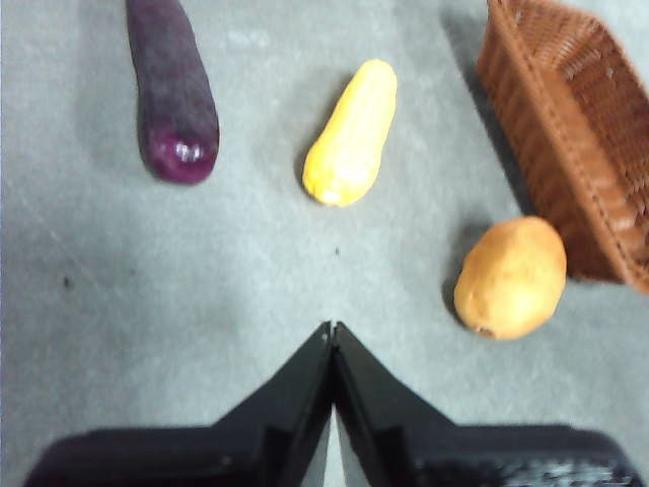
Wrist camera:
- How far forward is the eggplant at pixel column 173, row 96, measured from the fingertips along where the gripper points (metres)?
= 0.134
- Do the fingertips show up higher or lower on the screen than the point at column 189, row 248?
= lower
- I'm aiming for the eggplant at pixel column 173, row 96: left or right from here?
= left
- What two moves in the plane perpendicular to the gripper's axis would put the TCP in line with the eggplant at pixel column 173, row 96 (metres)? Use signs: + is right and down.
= -0.081, -0.059
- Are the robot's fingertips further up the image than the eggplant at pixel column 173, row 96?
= no
